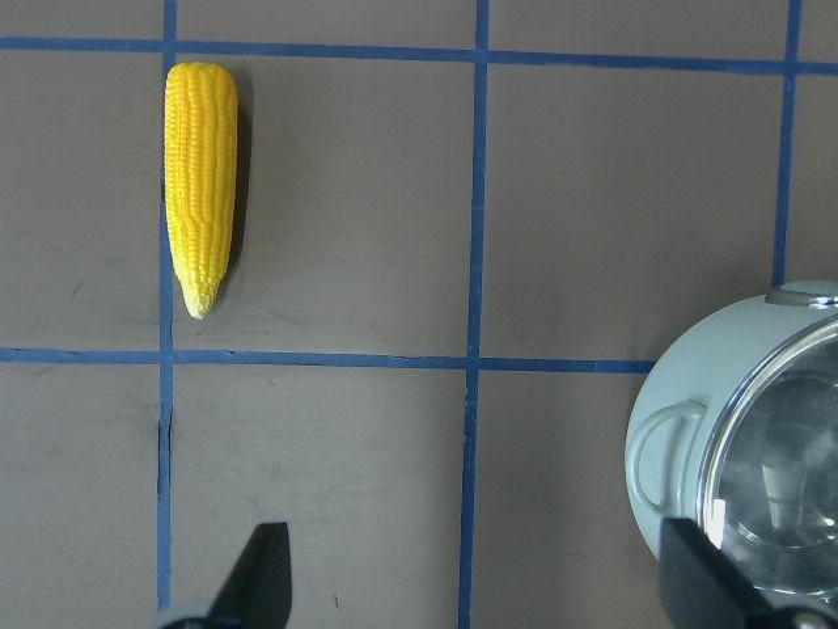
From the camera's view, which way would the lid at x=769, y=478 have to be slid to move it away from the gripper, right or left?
right
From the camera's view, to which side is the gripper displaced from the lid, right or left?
left
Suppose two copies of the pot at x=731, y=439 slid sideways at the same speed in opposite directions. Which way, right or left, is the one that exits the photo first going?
right
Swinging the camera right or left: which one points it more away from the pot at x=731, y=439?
left
